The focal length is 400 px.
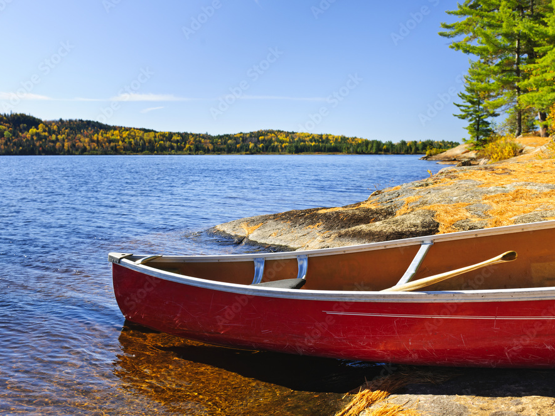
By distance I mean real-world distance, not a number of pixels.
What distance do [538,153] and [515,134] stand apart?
23077mm

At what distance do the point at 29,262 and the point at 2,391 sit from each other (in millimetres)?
5872

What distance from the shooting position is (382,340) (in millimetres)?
3886

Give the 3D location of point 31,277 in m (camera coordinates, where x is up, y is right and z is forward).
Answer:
(-1.41, -5.04, 8.24)

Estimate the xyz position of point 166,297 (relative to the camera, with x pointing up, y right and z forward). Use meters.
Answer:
(-1.11, -1.37, 4.97)

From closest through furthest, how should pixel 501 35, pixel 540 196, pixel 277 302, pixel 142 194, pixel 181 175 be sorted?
pixel 277 302
pixel 540 196
pixel 142 194
pixel 501 35
pixel 181 175

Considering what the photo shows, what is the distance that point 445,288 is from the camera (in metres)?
4.99

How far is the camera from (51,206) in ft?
63.3

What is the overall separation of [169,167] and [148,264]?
209 feet

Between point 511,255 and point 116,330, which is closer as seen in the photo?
point 511,255

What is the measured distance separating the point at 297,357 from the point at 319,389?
66 cm

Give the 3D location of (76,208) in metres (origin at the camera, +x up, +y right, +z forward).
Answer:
(-0.03, -9.26, 18.59)

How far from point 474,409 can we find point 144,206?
18.0 meters

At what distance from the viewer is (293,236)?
32.2 feet

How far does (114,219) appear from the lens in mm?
15487

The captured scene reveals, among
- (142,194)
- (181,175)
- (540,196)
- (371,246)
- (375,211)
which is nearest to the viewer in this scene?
(371,246)

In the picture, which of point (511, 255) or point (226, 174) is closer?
point (511, 255)

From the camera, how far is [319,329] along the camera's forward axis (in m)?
4.08

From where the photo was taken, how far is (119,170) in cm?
5647

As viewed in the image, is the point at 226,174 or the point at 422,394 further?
the point at 226,174

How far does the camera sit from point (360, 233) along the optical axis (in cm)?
863

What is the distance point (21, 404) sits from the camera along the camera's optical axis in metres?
4.01

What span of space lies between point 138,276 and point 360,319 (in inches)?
114
